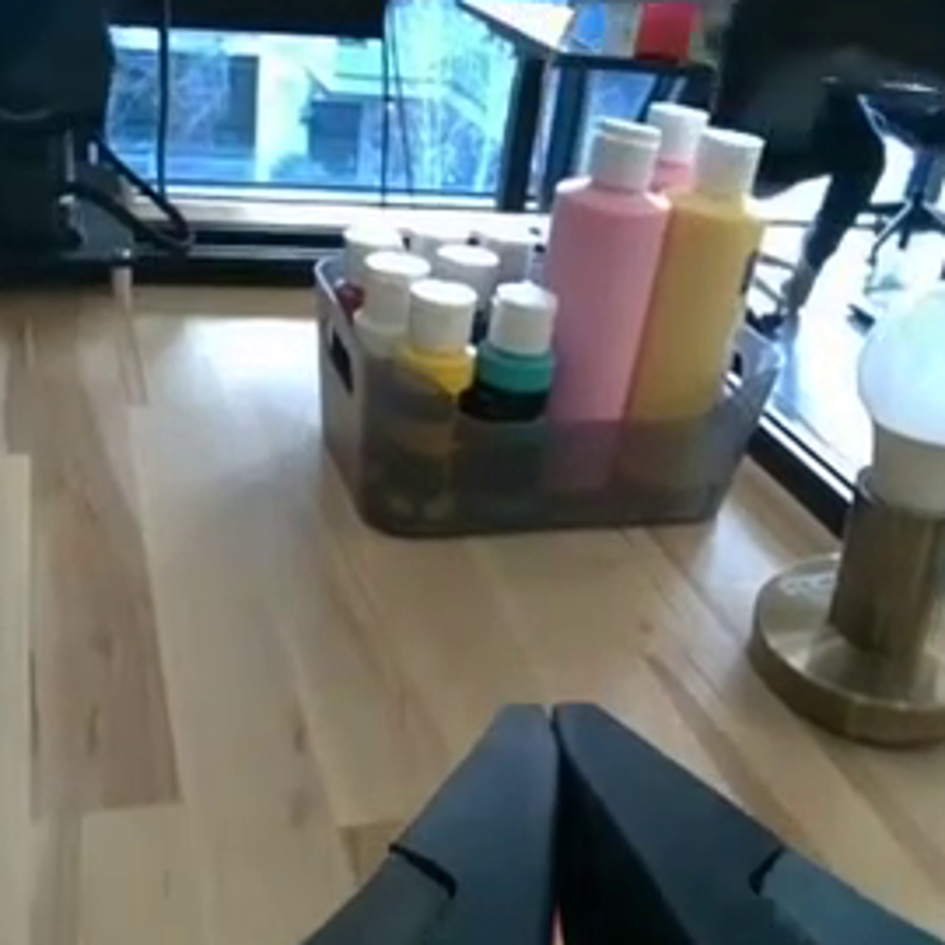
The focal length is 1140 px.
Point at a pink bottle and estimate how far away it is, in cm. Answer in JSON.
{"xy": [603, 236], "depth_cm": 47.1}
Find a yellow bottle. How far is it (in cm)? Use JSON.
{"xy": [712, 236], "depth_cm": 48.0}
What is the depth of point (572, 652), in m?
0.438
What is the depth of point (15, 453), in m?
0.511
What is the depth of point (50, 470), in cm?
50.3
